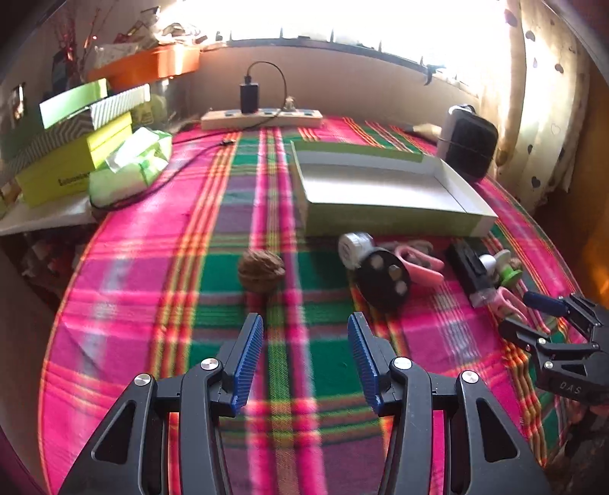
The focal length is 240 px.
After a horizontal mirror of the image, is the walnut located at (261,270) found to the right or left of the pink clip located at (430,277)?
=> right
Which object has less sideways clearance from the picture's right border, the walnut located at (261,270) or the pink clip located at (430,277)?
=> the pink clip
